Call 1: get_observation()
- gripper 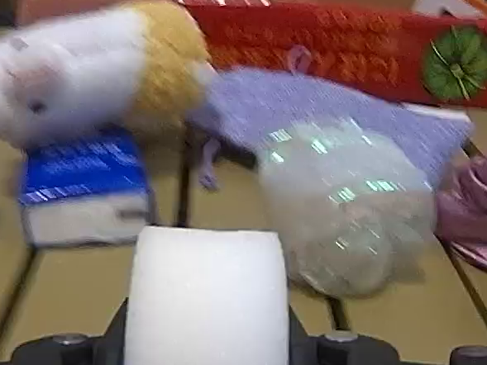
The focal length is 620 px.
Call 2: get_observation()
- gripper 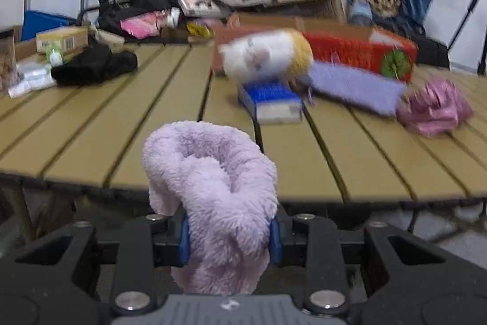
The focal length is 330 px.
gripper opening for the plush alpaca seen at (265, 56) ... 55 mm
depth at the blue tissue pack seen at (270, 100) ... 346 mm
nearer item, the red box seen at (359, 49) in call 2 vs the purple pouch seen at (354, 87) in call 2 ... The purple pouch
